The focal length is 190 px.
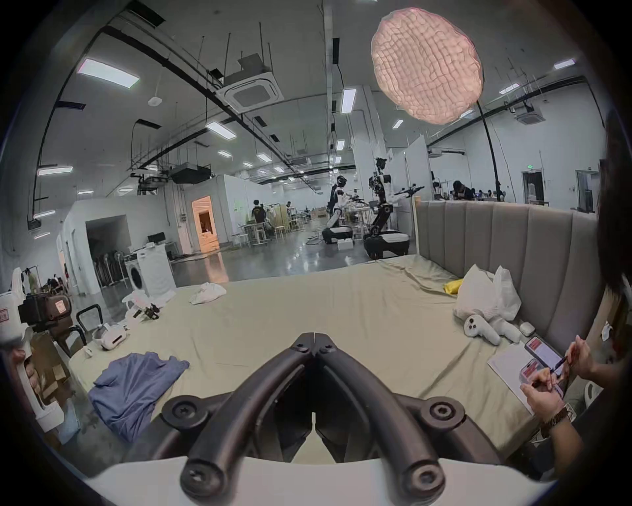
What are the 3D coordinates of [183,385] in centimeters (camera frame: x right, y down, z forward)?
(-38.5, 38.3, 35.9)

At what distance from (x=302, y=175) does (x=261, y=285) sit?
22.644ft

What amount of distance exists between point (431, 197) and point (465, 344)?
8.489ft

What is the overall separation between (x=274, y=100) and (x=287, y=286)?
3.806 m

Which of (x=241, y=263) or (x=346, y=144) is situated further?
(x=346, y=144)

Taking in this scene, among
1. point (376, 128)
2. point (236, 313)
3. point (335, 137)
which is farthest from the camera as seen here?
point (335, 137)

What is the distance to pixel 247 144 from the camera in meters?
6.380

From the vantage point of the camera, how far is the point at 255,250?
17.320ft

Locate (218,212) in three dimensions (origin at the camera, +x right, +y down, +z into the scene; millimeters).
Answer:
(-3926, -1626, 6782)

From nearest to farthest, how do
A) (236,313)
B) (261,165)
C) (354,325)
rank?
(354,325), (236,313), (261,165)

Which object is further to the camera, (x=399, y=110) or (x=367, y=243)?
(x=399, y=110)

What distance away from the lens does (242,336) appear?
23.81 inches

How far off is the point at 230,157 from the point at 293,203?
3.369 m

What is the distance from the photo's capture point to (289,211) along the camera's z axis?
23.331ft

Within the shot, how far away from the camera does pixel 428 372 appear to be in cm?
33.5

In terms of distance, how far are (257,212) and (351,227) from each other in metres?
4.021

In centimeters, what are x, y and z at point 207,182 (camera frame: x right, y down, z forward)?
(-444.2, -289.8, 650.3)

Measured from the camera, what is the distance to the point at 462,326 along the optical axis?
435mm

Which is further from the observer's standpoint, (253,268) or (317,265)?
(253,268)

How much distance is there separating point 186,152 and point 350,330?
8269 millimetres

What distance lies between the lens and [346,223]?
4.512 meters

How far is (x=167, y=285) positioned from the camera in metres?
2.304

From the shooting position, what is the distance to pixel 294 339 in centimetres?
57.3
